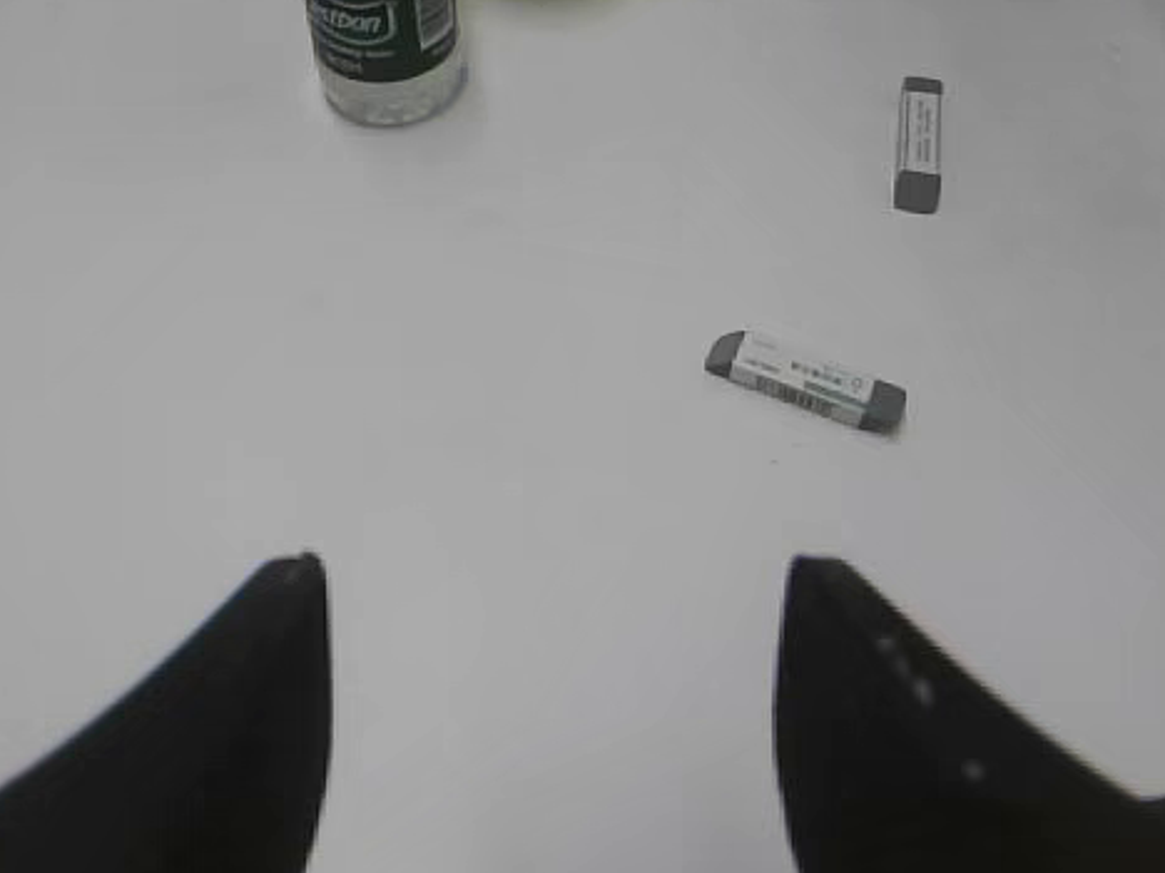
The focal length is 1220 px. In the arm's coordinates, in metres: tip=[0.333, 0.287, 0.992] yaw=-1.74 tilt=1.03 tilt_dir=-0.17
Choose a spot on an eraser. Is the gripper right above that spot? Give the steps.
Eraser: pixel (917, 175)
Going straight down, the gripper lands: below the image
Error right in the image: about 0.142 m
Error up in the image: about 0.279 m
Image right, in the arm's axes = (cos(yaw), sin(yaw)) = (cos(-1.74), sin(-1.74)) = (-0.168, -0.986)
Image up, in the arm's axes = (-sin(yaw), cos(yaw)) = (0.986, -0.168)
Move = error right * image right + error up * image up = 0.142 * (-0.168, -0.986) + 0.279 * (0.986, -0.168) = (0.251, -0.187) m
Target = tip + move = (0.333, 0.287) + (0.251, -0.187) = (0.584, 0.100) m
Length of the move = sqrt(0.251^2 + (-0.187)^2) = 0.313 m
Lined up (within 0.02 m)? 0.313 >= 0.02, so no
